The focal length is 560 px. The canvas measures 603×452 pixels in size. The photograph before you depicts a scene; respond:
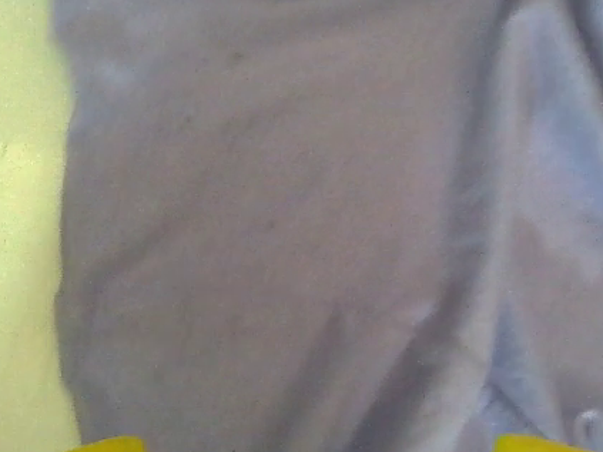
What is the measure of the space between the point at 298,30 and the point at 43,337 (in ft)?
0.42

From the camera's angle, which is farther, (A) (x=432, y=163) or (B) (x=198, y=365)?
(A) (x=432, y=163)

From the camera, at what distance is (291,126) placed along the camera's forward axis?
0.19 metres

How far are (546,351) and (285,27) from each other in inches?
5.63

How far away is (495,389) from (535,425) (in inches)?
0.74

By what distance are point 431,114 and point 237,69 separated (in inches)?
2.68

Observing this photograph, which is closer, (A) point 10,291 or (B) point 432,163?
(A) point 10,291

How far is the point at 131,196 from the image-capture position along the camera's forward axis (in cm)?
17.5

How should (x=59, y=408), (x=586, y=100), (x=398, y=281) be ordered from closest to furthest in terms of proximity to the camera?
(x=59, y=408) < (x=398, y=281) < (x=586, y=100)

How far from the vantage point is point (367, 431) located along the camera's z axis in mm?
177

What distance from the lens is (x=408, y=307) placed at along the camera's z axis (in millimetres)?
185

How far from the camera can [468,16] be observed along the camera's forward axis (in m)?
0.21

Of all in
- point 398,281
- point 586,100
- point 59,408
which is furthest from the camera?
point 586,100

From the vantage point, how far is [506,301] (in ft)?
0.63

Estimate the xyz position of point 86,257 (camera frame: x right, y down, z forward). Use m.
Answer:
(-0.065, 0.010, 0.171)

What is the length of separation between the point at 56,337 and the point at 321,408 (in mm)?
84

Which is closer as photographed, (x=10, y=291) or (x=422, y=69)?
(x=10, y=291)

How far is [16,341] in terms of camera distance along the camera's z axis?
0.16 m

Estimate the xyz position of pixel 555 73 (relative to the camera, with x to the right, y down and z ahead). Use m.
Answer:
(0.094, -0.057, 0.209)

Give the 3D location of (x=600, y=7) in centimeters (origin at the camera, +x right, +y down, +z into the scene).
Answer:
(11.5, -8.4, 21.7)

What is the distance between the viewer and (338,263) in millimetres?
183

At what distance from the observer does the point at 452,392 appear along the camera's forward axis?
0.601 ft

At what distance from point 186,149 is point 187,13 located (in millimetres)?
46
